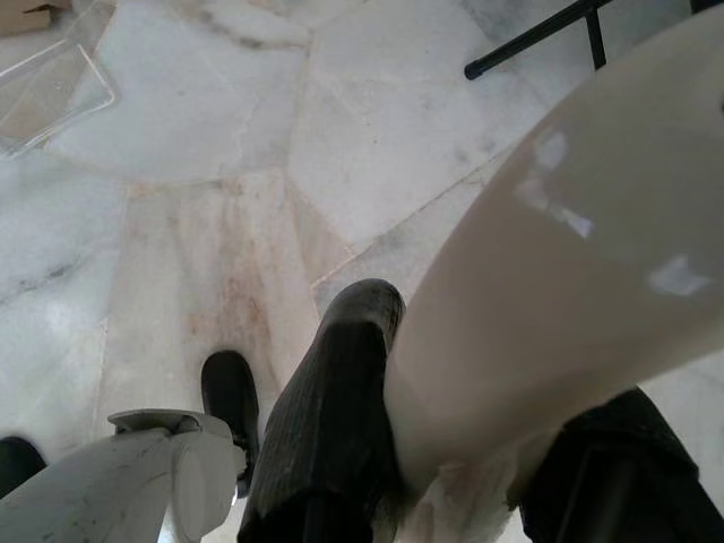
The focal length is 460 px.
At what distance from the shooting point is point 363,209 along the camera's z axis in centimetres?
70.6

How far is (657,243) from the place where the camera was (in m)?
0.053

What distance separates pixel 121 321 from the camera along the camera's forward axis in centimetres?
64.2

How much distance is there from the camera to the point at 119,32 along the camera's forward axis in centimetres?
68.1

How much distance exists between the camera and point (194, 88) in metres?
0.688

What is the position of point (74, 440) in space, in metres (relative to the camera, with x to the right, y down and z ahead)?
(-0.396, 0.243, 0.622)

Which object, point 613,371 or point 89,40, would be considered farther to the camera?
point 89,40

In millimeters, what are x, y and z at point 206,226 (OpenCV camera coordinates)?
(-230, -54, 671)

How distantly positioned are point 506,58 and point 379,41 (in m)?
0.201

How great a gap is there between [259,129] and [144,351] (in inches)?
14.40

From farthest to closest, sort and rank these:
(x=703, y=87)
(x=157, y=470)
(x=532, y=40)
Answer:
1. (x=532, y=40)
2. (x=157, y=470)
3. (x=703, y=87)

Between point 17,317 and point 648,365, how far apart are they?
0.768 m

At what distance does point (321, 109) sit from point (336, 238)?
0.204 meters

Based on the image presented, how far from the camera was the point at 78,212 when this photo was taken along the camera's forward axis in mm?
650

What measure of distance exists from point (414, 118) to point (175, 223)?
0.402 m

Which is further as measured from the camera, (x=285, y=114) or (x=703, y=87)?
(x=285, y=114)

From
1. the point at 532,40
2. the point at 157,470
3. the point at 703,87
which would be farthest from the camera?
the point at 532,40

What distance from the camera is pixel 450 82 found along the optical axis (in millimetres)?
745

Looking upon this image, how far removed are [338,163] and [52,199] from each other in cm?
41.5

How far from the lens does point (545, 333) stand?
0.203 feet

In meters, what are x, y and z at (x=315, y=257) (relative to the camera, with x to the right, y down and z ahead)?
(-0.072, -0.010, 0.689)

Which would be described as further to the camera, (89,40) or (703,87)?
(89,40)

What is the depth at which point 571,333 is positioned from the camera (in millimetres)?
60
